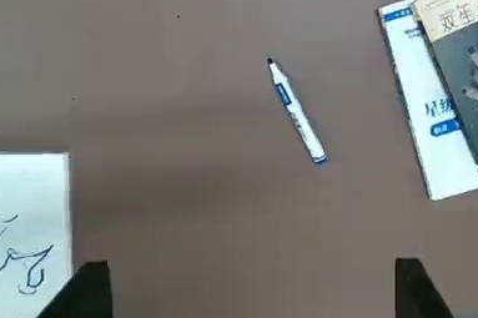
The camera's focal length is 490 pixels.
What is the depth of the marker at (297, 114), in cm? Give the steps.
Real size ≈ 13.6 cm
Edges: (268, 59), (322, 162)
Size in the image = sqrt((322 - 268)^2 + (162 - 59)^2) = 116 px
Depth = focal length * real size / size in the image = 490 * 13.6 / 116 = 57.4 cm
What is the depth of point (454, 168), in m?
0.577
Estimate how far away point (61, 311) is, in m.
0.112
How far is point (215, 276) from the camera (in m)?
0.584
